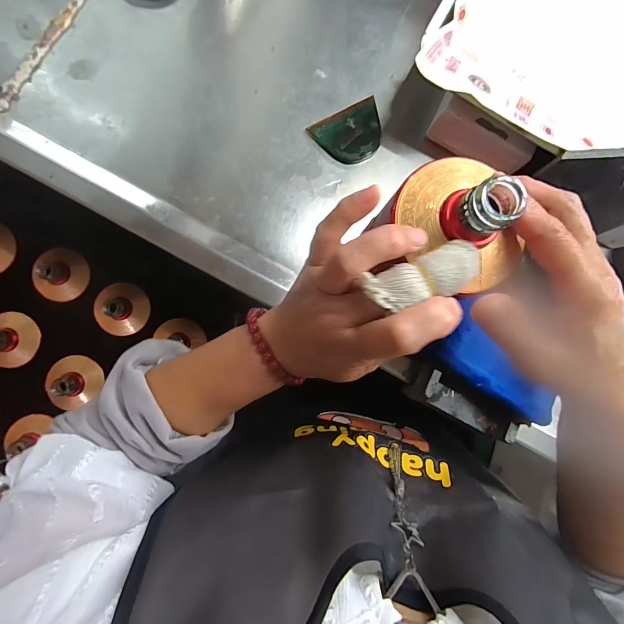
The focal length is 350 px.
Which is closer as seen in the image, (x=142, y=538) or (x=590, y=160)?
(x=142, y=538)

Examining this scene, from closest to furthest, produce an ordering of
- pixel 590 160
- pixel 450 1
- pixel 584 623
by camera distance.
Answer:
pixel 584 623 → pixel 590 160 → pixel 450 1

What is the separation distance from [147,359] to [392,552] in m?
0.23

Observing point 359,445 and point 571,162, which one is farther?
point 571,162

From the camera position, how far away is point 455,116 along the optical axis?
353 millimetres

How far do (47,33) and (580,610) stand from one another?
63.7 centimetres

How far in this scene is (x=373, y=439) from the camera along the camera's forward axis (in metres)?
0.27

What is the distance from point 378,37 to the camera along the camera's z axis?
0.40 meters

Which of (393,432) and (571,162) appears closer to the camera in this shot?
(571,162)

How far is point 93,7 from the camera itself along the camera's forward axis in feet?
1.22

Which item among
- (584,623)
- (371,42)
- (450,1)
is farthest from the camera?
(371,42)

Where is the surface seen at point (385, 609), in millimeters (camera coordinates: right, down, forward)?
(35, 143, 167)

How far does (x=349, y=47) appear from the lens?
0.40 meters

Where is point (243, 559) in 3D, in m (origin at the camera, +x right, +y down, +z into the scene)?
(-0.036, 0.129, 0.181)

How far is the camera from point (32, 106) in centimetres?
35.0

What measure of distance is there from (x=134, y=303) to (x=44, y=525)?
354 mm

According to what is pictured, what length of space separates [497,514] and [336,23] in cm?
50.3

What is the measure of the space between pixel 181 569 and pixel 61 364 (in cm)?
44.4

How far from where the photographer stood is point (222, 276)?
35.7 cm

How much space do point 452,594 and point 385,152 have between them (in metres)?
0.39

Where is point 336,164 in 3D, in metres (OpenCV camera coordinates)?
(0.028, -0.163, 0.382)

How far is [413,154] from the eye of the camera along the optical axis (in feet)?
1.29

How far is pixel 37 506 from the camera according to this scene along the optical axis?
21.9cm
